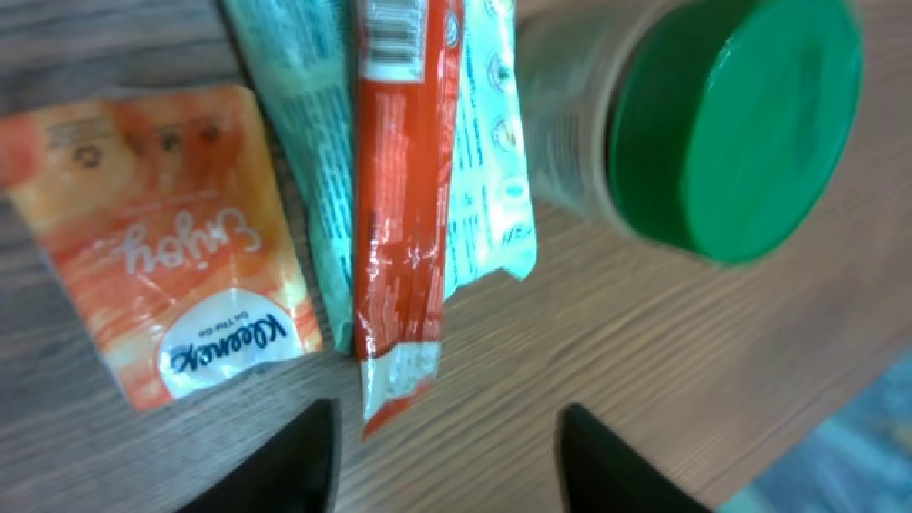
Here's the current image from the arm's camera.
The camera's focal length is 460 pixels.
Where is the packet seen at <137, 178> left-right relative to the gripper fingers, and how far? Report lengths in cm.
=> 7.0 cm to the left.
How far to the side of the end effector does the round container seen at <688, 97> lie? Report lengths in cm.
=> 5.0 cm to the right.
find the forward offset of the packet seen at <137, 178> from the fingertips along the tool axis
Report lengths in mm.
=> About 28 mm.
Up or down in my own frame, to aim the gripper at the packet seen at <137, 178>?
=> Up.
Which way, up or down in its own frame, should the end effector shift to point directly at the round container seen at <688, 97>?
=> Up.
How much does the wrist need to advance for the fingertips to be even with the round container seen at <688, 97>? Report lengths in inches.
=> About 1.2 in.
